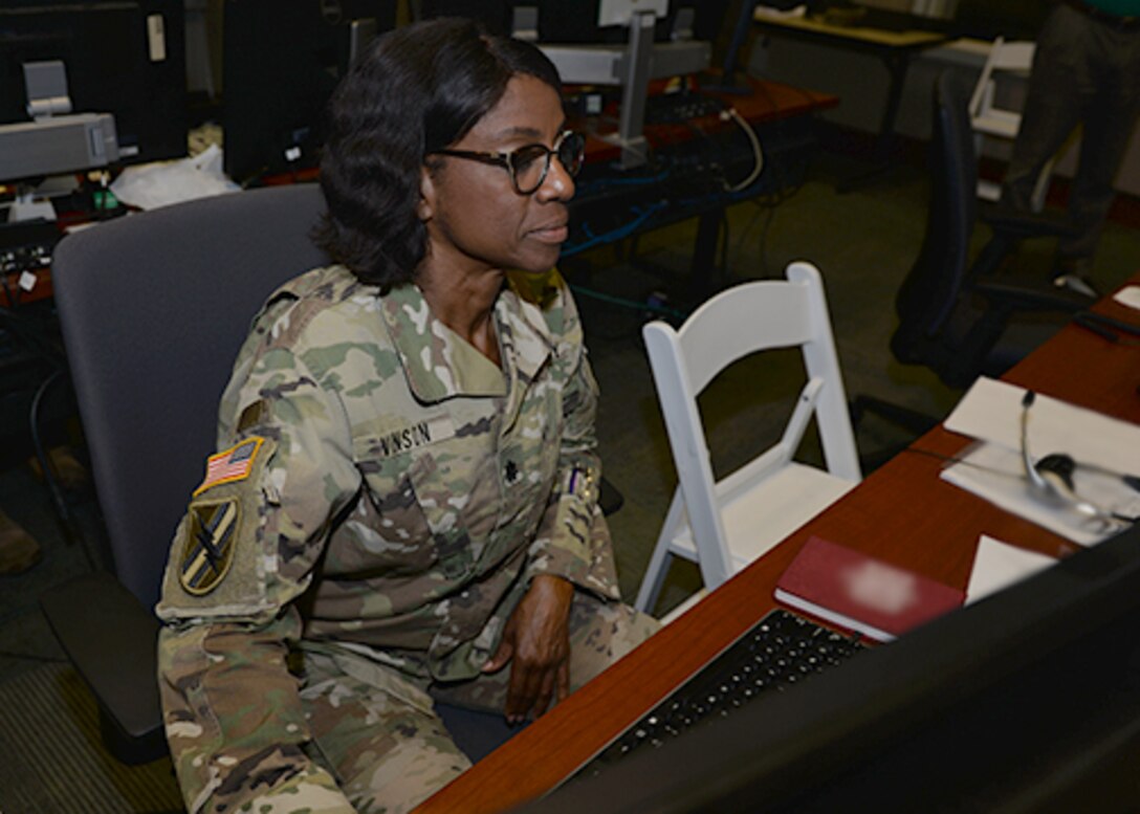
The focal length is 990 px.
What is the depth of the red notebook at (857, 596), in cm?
105.2
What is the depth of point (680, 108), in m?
2.863
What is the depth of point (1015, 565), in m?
1.127
